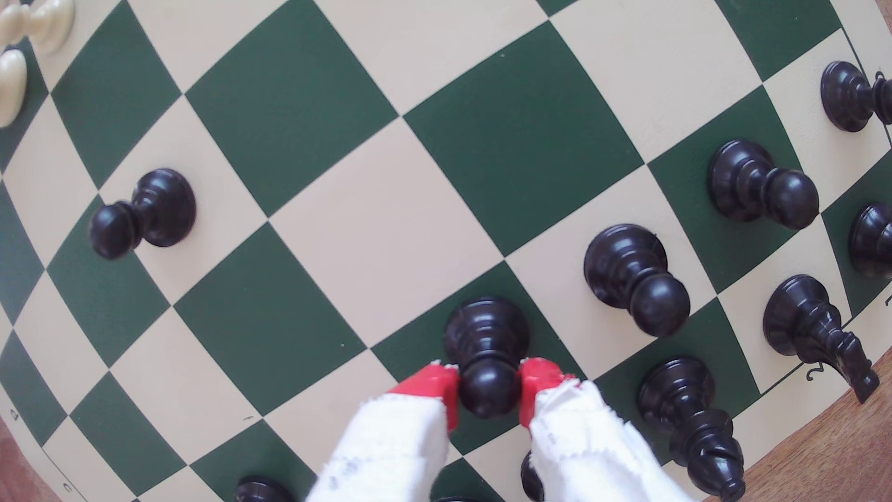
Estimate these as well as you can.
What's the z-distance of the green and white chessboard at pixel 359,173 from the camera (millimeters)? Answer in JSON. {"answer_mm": 117}
